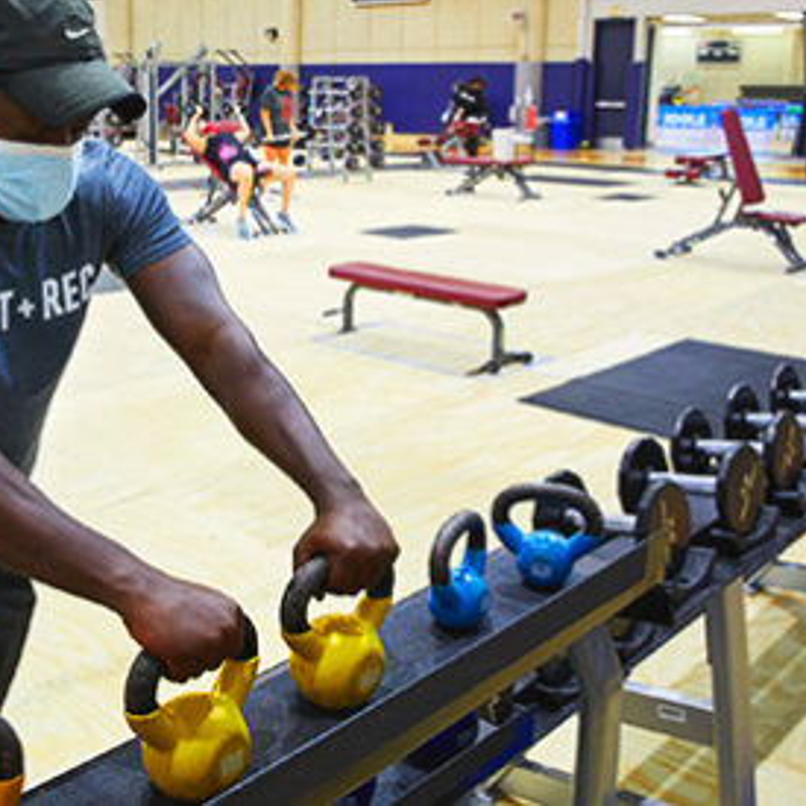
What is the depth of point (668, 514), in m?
1.869
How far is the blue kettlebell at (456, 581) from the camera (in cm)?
144.4
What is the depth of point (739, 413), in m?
2.592
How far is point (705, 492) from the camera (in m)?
2.084
